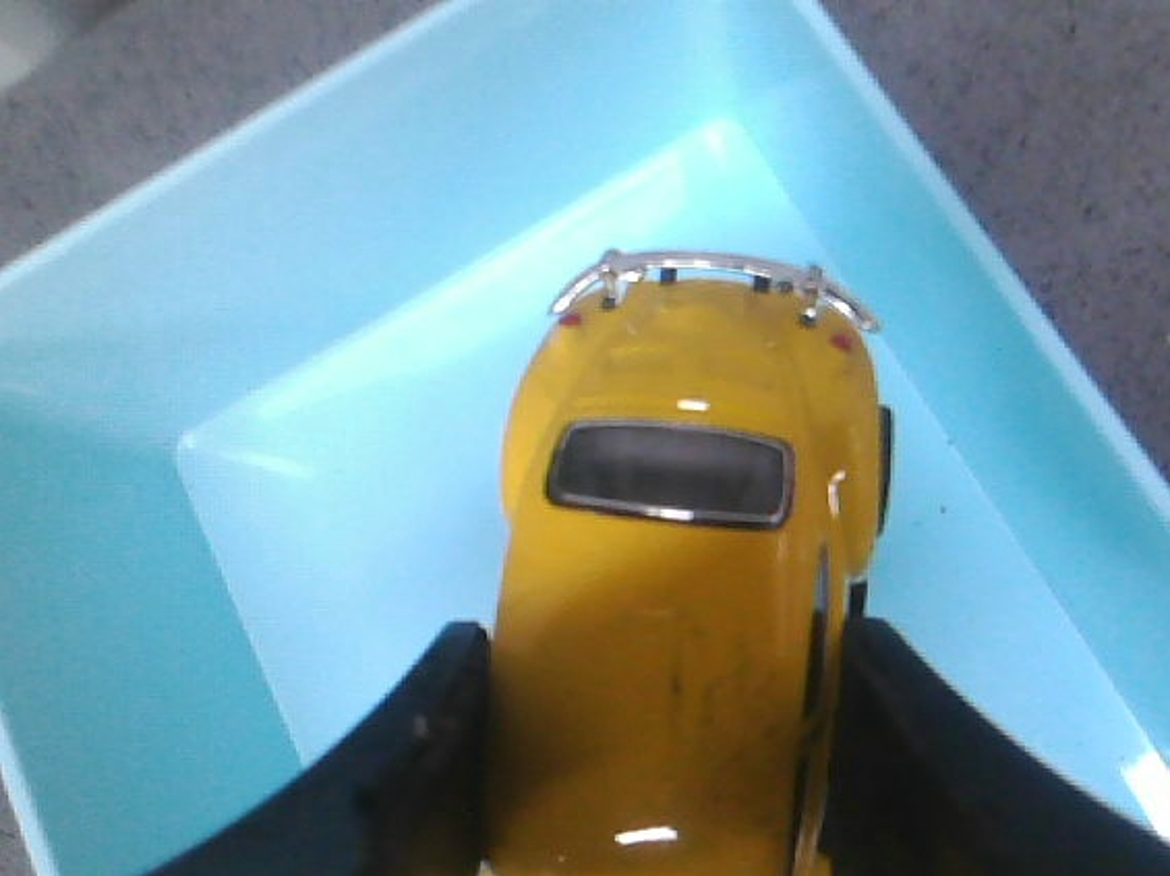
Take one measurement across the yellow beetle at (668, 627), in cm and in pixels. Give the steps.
Real span: about 3.6 cm
Edge pixels: (497, 616), (842, 640)
Apparent span = sqrt((842 - 497)^2 + (640 - 616)^2) = 346 px
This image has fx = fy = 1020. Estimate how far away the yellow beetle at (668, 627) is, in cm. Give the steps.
Depth = focal length * real span / apparent span = 1020 * 3.6 / 346 = 10.6 cm
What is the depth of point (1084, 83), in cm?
30.6
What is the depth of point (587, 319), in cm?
12.4
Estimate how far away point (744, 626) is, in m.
0.102
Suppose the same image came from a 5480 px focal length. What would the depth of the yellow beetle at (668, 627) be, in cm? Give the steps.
Depth = focal length * real span / apparent span = 5480 * 3.6 / 346 = 57.0 cm
